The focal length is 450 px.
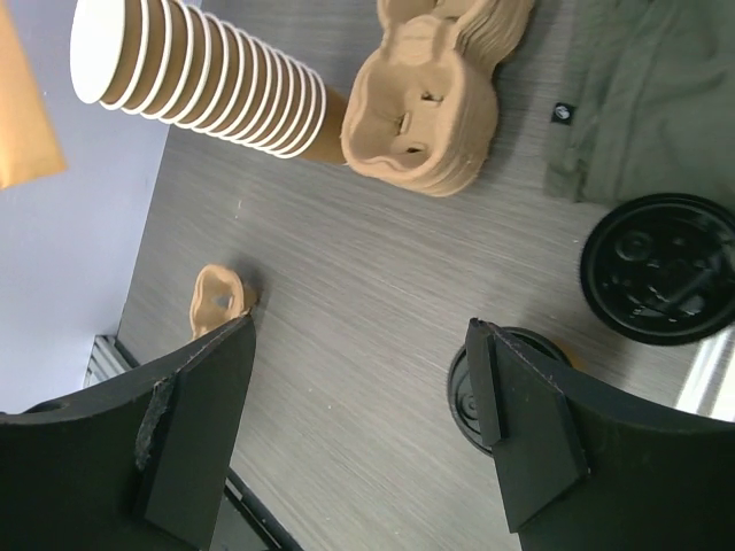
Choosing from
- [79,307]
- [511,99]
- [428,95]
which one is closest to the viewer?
[428,95]

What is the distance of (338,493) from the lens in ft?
1.62

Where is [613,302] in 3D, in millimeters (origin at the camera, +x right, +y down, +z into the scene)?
(154, 17, 282)

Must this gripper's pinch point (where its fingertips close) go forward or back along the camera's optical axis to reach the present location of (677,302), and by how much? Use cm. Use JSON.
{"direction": "forward", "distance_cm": 12.2}

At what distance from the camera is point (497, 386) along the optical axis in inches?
4.82

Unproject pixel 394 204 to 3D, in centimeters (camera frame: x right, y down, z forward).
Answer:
(2.6, -7.3, 47.0)

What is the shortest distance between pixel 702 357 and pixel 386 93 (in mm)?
308

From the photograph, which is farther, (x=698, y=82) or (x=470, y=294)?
(x=470, y=294)

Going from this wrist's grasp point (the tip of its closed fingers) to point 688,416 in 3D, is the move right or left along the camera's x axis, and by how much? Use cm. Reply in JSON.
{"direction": "right", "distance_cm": 5.6}

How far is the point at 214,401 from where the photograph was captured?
113 millimetres

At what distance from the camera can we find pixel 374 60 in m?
0.36

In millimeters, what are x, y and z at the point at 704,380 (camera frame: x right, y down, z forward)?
(229, 72, 304)

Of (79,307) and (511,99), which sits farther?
(79,307)

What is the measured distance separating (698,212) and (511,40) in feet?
0.63

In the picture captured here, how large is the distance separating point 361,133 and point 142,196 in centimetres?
60.4

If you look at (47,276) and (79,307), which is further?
(79,307)

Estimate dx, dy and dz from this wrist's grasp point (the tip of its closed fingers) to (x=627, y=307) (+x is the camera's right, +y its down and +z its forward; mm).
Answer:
(165, 2, 131)

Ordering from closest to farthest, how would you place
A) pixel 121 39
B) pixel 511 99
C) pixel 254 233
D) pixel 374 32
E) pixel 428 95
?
pixel 121 39 → pixel 428 95 → pixel 511 99 → pixel 374 32 → pixel 254 233

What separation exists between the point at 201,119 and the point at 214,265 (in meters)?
0.27

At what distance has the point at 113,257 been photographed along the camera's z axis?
2.756ft

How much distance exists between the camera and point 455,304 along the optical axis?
1.385 ft

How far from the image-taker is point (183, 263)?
0.71 meters

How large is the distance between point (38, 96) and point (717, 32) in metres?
0.55

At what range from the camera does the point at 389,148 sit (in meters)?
0.39

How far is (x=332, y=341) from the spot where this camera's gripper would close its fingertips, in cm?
36.8

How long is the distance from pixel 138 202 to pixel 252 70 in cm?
59.2

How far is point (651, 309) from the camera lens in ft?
0.91
